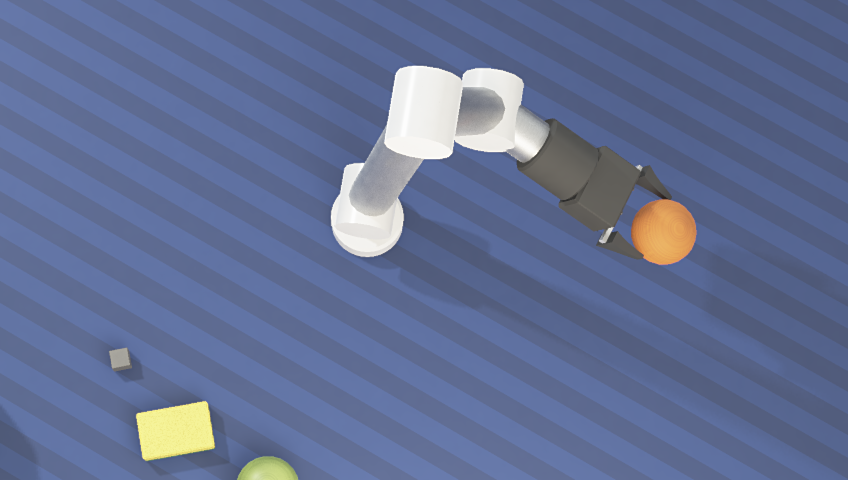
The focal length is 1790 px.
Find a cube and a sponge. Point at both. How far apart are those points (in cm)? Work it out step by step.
Cube: pixel (120, 359), depth ≈ 227.9 cm
Sponge: pixel (175, 431), depth ≈ 225.5 cm
Difference across the image ≈ 11.5 cm
Depth difference = 227.9 - 225.5 = 2.4 cm
Distance = √(difference across the image² + depth difference²) = √(11.5² + 2.4²) = 11.7 cm
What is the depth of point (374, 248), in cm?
231.6
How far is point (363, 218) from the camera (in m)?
2.216
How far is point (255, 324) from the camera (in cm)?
232.0
